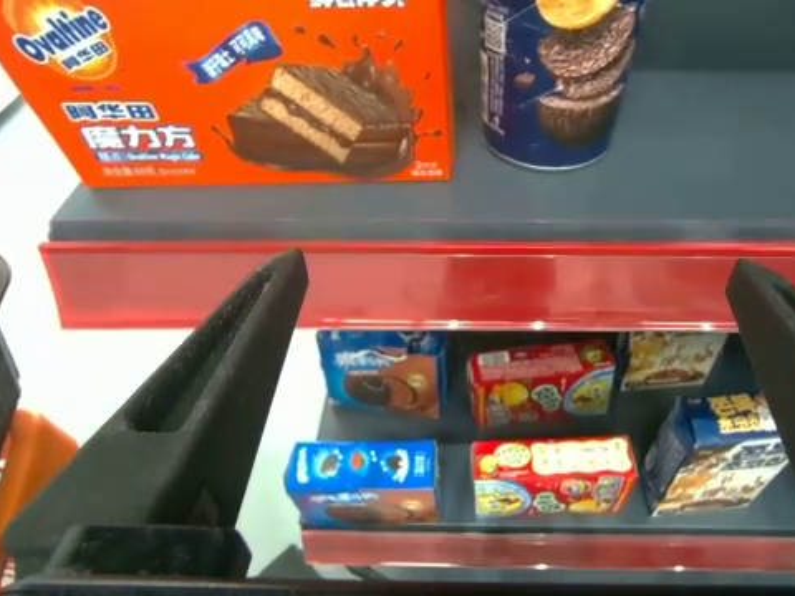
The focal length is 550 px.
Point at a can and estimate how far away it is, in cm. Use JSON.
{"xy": [557, 42], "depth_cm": 20.9}
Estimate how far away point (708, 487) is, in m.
0.492
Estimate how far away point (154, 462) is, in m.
0.074
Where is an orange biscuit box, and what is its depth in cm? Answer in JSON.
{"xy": [250, 91], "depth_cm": 21.6}
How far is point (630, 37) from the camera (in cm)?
21.4
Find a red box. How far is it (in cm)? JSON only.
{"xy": [549, 477], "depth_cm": 48.2}
